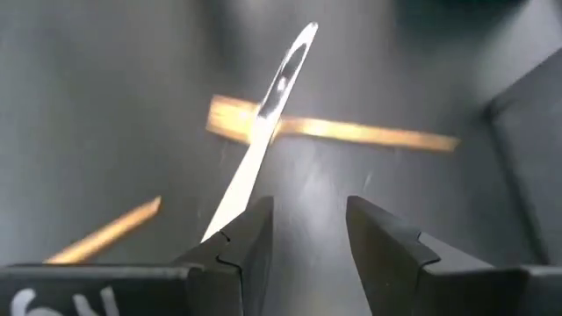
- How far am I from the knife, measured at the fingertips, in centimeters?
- 9.7 cm.
